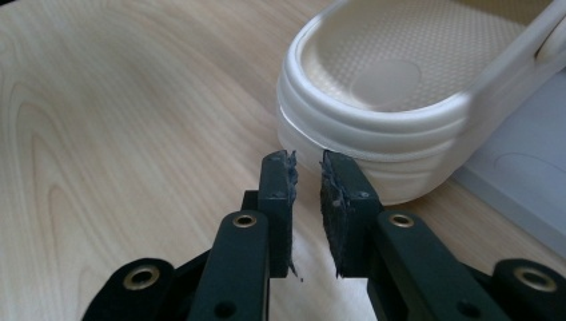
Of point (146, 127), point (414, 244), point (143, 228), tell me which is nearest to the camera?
point (414, 244)

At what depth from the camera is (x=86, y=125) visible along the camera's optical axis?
0.621 ft

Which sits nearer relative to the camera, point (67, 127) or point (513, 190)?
point (513, 190)

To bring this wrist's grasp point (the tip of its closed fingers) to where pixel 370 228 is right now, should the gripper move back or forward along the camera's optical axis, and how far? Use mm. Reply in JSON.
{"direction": "back", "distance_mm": 37}

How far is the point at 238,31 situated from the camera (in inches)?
9.22

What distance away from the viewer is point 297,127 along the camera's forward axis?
0.11 metres

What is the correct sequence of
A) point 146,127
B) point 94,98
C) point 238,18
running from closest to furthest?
point 146,127
point 94,98
point 238,18

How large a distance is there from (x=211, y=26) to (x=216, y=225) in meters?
0.18

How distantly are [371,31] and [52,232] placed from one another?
0.19 meters

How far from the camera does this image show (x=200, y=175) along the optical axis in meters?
0.16

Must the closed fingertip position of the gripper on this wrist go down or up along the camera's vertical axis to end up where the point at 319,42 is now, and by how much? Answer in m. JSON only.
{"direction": "up", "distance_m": 0.061}

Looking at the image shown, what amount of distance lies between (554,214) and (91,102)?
0.887 ft

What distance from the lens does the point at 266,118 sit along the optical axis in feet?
0.59

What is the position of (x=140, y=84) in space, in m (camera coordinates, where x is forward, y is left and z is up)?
(0.207, 0.101, 0.055)

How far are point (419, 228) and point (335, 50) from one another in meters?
0.10

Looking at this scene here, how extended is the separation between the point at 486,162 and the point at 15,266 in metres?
0.23

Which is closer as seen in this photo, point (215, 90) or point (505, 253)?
point (505, 253)

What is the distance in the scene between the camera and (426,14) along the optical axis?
0.481ft

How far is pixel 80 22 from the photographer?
0.26 metres

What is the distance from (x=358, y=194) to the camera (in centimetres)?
7.5

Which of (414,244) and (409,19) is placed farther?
(409,19)

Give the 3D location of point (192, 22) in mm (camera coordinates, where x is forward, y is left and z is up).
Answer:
(248, 76, 120)

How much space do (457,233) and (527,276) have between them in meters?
0.08

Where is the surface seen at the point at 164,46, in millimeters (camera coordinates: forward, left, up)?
(231, 94, 92)

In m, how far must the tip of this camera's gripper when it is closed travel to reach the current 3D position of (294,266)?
0.04

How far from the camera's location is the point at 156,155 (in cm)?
17.0

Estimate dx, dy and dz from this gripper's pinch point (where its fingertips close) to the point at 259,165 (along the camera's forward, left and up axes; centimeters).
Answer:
(4.9, 2.1, 0.6)
